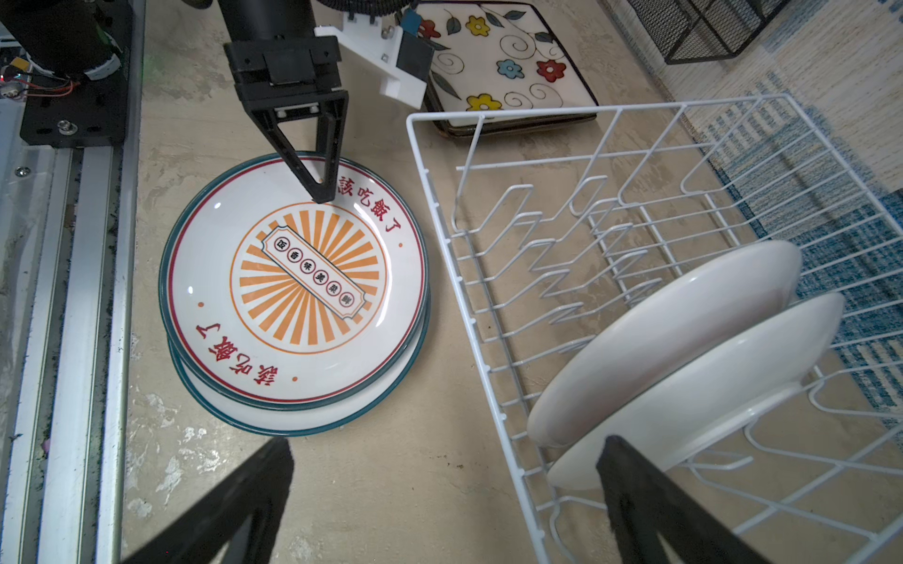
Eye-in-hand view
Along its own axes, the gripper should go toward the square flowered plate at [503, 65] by 0.079m to the right and 0.133m up.
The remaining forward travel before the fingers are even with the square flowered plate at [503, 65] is 0.421m.
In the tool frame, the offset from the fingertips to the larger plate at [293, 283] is 0.130m to the left, 0.040m down and 0.184m forward.
